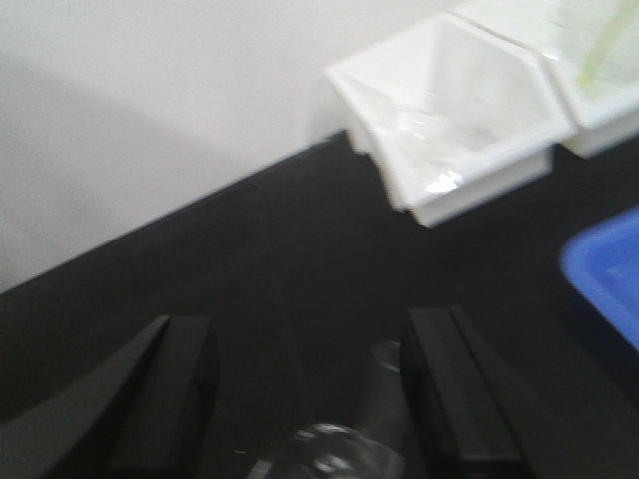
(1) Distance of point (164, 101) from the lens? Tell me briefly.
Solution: The depth is 62.2 cm.
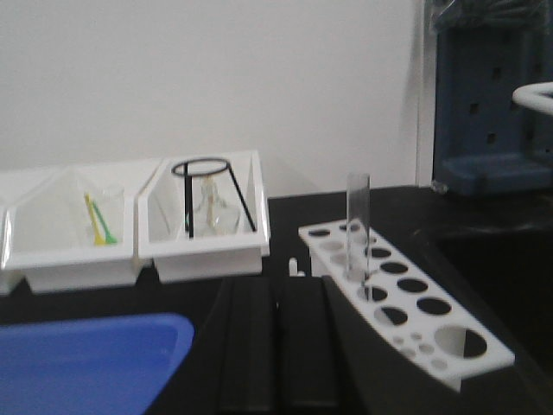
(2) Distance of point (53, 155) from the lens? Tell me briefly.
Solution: The depth is 75.2 cm.
